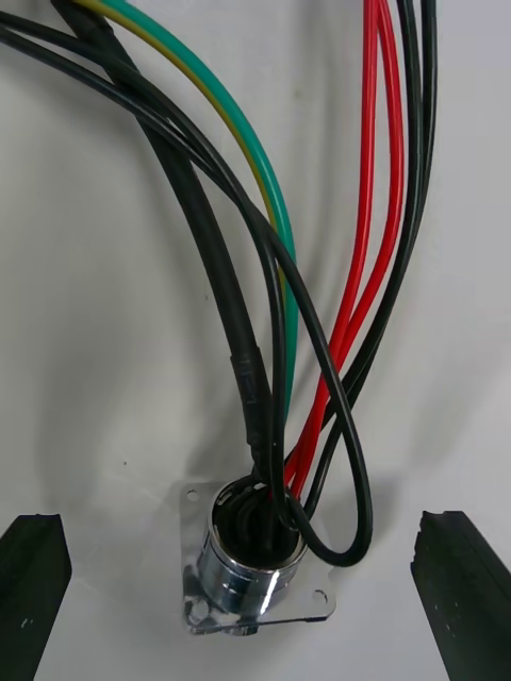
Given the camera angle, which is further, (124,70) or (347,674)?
(347,674)

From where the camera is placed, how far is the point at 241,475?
0.107 metres

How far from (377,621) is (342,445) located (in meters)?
0.065

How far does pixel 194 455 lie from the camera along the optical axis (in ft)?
0.341

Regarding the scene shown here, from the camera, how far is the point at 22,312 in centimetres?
9.0

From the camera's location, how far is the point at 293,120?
0.275ft

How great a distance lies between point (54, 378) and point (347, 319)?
66 mm

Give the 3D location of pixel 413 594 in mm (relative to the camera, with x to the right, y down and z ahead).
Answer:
(49, 78, 125)

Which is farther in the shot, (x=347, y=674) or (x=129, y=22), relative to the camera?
(x=347, y=674)

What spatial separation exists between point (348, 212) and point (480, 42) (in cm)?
4.1

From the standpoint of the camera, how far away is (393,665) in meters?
0.133

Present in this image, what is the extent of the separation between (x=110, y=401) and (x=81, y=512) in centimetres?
3.2

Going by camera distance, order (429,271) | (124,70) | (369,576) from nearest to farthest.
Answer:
(124,70) → (429,271) → (369,576)

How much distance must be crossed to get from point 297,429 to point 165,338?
0.129 ft

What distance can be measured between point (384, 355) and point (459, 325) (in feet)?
0.064

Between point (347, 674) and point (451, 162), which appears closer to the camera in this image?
point (451, 162)

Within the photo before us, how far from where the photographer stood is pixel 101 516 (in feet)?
0.349

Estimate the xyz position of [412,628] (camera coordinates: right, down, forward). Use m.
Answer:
(0.050, 0.091, 0.129)

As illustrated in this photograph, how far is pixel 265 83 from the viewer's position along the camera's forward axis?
8.1 cm

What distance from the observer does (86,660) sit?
12.0cm

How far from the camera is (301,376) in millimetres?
100

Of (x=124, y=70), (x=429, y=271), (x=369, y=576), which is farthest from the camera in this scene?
(x=369, y=576)

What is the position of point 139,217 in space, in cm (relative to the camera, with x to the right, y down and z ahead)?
(-2.3, -2.5, 8.6)
